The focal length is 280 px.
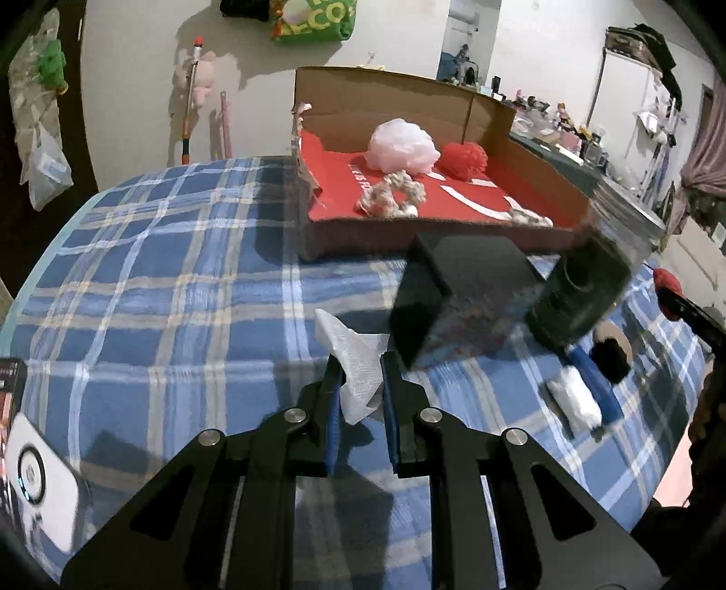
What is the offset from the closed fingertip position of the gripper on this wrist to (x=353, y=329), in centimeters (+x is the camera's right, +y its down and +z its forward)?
(-0.4, -1.1, 3.8)

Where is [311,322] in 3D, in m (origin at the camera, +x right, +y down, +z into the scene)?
(-0.030, 0.020, 0.167)

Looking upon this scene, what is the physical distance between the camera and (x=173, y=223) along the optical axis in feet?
0.743

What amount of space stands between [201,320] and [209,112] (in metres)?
1.204

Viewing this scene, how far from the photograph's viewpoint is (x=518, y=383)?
15.3cm

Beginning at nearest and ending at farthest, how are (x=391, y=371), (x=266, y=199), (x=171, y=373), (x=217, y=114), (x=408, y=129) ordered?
1. (x=391, y=371)
2. (x=171, y=373)
3. (x=266, y=199)
4. (x=408, y=129)
5. (x=217, y=114)

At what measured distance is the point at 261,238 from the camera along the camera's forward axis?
0.719ft

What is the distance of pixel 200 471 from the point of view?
0.161 feet

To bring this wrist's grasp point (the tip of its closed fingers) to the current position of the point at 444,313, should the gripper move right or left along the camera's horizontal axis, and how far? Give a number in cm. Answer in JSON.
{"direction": "right", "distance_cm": 3.7}

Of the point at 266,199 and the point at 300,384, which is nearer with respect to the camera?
the point at 300,384

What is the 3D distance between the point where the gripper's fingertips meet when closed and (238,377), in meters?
0.066

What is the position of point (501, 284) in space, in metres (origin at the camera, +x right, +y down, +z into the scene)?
(0.064, -0.002, 0.117)

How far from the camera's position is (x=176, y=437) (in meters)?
0.103

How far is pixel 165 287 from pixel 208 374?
3.44 inches

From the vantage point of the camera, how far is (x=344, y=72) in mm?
303

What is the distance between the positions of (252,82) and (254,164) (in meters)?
0.926

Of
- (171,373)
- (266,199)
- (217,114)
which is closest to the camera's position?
(171,373)

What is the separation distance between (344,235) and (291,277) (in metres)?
0.048

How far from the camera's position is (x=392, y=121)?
0.325 metres

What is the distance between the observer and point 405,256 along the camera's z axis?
22.4cm

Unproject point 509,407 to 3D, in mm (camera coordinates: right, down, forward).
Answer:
(89, 71, 140)

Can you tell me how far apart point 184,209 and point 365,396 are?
0.878 ft

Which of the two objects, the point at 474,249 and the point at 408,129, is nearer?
the point at 474,249

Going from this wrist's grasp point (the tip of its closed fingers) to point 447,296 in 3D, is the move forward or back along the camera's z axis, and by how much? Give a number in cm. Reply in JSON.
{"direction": "back", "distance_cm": 2.0}

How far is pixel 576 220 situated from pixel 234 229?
1.338 ft

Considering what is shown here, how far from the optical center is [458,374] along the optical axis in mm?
155

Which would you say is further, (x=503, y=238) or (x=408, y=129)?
(x=408, y=129)
